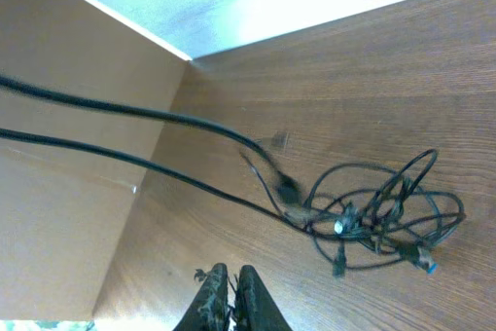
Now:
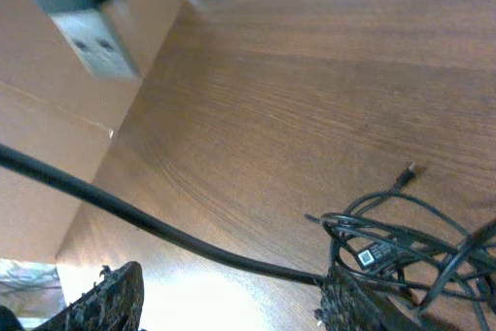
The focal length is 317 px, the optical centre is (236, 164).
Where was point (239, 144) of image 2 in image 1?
[253, 183]
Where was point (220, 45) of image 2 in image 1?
[224, 98]
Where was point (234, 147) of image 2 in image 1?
[249, 186]
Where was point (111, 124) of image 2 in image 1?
[133, 180]
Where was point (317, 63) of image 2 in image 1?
[310, 105]
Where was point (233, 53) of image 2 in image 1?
[237, 104]
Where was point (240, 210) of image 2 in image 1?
[263, 241]
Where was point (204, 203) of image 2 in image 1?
[229, 240]
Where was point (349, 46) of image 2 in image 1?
[335, 87]
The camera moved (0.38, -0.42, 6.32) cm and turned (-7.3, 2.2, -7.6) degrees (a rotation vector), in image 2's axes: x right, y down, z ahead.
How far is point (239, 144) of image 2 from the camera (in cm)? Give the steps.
Match in image 1: (253, 183)
Lens distortion: small
With the camera's turn undone = (253, 183) rotated by (7.3, -2.2, 7.6) degrees = (241, 144)
Disparity in x = 241 - 239 = 2 px, too small to triangulate
Depth ~ 49.0 cm
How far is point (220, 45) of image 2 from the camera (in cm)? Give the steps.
Match in image 1: (224, 98)
Lens distortion: small
With the camera's turn undone = (224, 98) rotated by (7.3, -2.2, 7.6) degrees = (223, 53)
Disparity in y = 53 - 45 = 8 px, too small to triangulate
Depth ~ 63.9 cm
